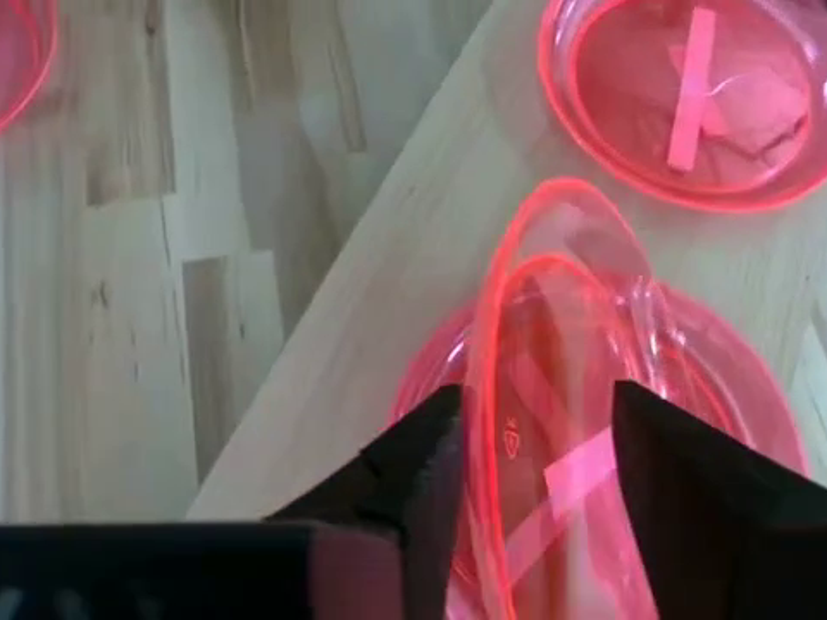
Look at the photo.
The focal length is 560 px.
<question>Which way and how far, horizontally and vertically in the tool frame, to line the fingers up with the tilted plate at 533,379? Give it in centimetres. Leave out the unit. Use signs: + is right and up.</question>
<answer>[0.7, -4.4]</answer>
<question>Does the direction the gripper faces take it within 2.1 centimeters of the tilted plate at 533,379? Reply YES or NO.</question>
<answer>NO</answer>
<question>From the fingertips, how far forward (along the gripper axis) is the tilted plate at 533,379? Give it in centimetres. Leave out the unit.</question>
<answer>9.7</answer>
